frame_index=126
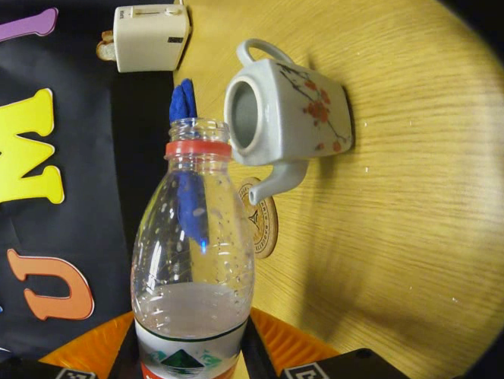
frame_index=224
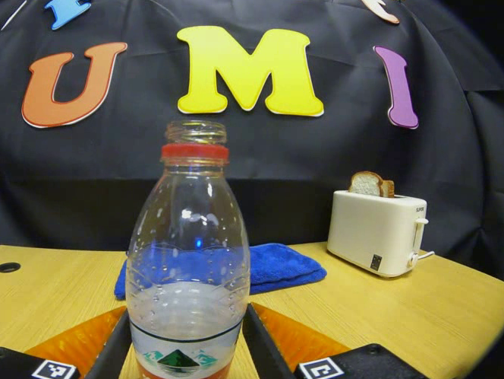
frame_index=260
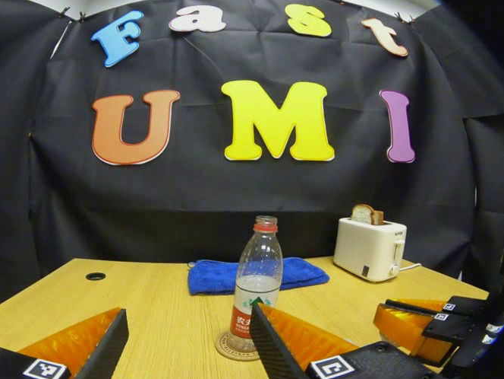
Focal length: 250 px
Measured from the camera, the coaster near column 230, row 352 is 256 millimetres away.
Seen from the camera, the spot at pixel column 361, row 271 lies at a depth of 551 millimetres.
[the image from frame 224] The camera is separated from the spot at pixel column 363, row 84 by 560 millimetres.
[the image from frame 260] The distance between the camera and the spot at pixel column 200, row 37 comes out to 702 millimetres.
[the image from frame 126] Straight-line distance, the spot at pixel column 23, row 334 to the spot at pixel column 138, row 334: 947 millimetres.
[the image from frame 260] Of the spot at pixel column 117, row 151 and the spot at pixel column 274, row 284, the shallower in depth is the spot at pixel column 274, row 284.
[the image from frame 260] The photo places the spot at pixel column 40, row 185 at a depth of 578 millimetres.
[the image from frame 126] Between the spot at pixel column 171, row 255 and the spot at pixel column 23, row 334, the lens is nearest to the spot at pixel column 171, row 255.
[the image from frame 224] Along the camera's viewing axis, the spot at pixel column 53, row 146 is 396 millimetres out.
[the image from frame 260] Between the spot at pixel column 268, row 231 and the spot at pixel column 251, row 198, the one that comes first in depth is the spot at pixel column 268, row 231.
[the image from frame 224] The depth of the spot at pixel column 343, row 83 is 552 millimetres.
